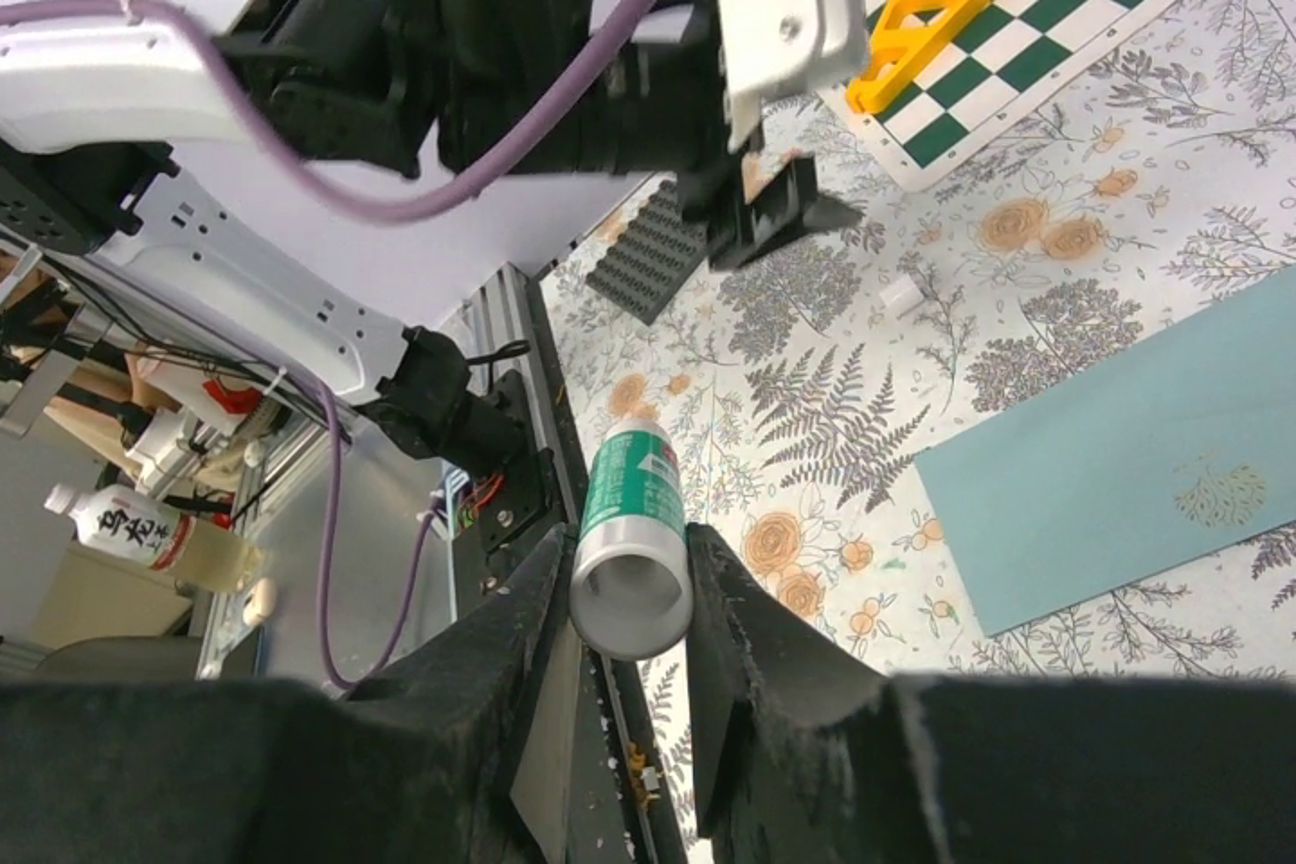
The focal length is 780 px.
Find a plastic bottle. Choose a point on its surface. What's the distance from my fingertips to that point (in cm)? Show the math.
Where the fingertips would meet: at (633, 536), depth ~ 14.9 cm
Plastic bottle: at (134, 530), depth ~ 87.4 cm
Forward = object depth - fingertip depth = 87.4 - 14.9 = 72.5 cm
Right of the fingertips ~ -56.9 cm
Down from the fingertips ~ 8.3 cm
Distance = sqrt(forward**2 + right**2 + down**2) = sqrt(72.5**2 + (-56.9)**2 + 8.3**2) = 92.5 cm
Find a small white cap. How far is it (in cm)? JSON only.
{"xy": [65, 494], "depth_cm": 85.3}
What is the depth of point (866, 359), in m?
0.485
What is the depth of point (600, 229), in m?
0.816
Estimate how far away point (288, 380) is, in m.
0.933
